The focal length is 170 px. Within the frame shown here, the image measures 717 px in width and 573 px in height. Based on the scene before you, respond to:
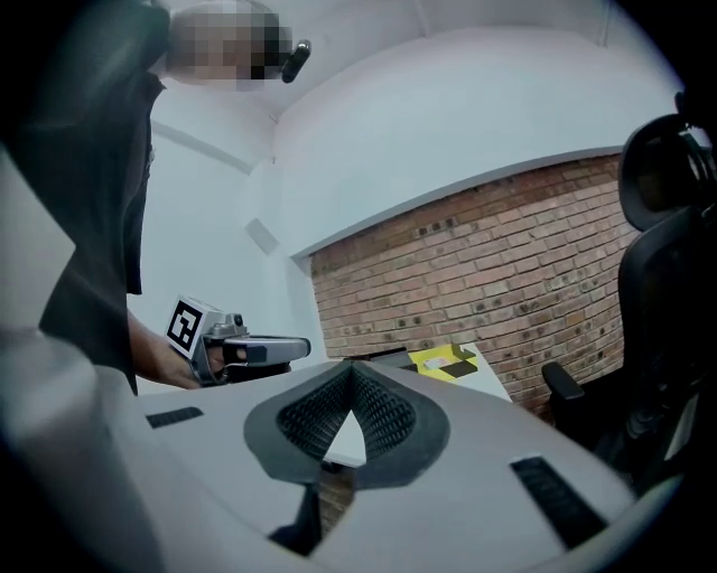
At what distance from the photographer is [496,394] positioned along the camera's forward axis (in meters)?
0.283

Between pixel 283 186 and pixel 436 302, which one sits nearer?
pixel 436 302

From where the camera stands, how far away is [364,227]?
34.00 inches

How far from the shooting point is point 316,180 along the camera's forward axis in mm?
942

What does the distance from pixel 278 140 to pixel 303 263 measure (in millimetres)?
1277

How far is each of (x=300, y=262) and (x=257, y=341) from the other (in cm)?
94.5

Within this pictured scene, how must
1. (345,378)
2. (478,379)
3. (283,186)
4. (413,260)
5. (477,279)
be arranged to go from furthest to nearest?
(283,186) → (413,260) → (477,279) → (478,379) → (345,378)

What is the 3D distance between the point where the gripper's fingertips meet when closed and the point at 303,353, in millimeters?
118

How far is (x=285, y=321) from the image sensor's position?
0.900 metres

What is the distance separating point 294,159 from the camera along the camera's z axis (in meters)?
1.072

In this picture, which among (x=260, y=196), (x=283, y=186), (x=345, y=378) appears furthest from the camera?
(x=283, y=186)

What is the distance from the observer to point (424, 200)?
70.8 cm

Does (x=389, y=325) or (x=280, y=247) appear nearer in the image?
(x=389, y=325)

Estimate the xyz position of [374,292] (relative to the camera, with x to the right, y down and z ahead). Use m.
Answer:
(0.096, 0.058, 0.893)

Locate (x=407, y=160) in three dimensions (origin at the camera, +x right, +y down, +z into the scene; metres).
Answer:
(0.240, -0.577, 0.685)

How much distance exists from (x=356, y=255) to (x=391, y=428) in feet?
3.015

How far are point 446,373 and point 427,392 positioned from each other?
0.474m

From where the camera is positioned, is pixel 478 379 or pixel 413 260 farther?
pixel 413 260

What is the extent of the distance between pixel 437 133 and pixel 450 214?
411 mm

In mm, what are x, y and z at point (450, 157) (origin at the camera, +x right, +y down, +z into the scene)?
(418, -554, 592)

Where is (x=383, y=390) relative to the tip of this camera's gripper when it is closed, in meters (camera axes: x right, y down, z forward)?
(0.021, 0.002, -0.030)

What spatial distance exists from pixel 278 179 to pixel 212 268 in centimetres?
78.9

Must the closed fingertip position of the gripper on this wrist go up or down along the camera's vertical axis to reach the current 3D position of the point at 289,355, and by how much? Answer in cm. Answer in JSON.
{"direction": "down", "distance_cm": 3.9}

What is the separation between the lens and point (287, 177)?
1.085m

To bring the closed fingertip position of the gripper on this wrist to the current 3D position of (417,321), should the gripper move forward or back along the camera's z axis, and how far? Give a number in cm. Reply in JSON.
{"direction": "forward", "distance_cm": 67.1}

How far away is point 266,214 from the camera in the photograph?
36.24 inches

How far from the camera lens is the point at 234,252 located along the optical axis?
0.843m
